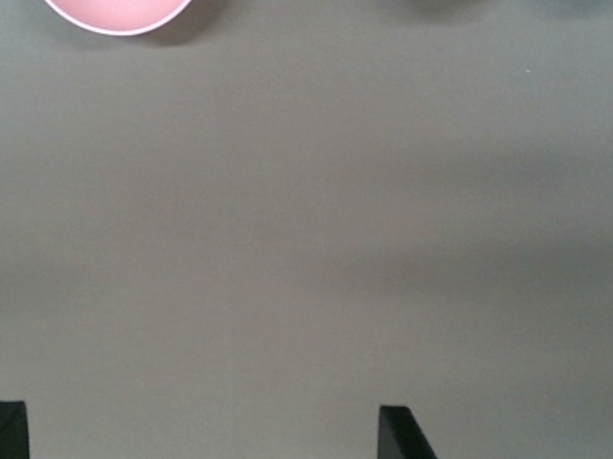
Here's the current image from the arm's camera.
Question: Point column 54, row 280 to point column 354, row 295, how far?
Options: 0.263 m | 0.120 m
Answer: 0.263 m

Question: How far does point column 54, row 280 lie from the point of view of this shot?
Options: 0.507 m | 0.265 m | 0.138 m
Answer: 0.507 m

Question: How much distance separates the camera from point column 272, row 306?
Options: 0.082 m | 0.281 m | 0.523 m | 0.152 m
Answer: 0.523 m

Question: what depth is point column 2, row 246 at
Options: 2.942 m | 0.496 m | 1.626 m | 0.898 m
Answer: 0.496 m

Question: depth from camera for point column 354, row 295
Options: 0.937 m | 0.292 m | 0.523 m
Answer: 0.523 m

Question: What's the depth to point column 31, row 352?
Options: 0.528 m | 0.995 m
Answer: 0.528 m

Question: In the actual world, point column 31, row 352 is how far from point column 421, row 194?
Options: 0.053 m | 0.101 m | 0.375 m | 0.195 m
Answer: 0.375 m

